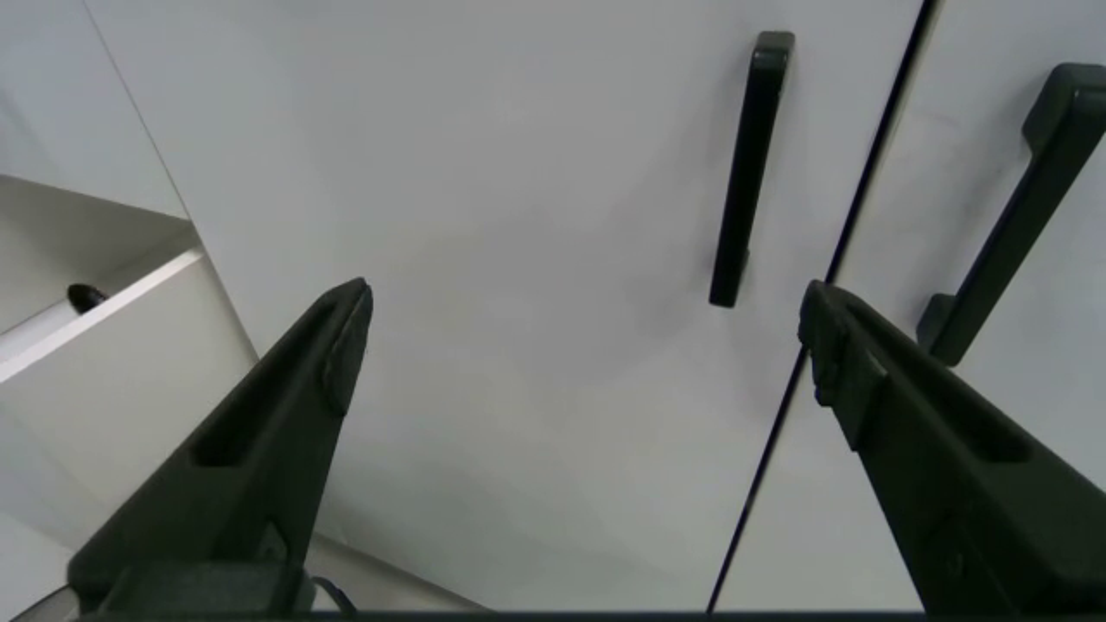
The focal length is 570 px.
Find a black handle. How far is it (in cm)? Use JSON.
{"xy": [773, 42], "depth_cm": 18.3}
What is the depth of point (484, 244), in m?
0.294
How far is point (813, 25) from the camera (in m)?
0.183
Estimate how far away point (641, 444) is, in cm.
34.2
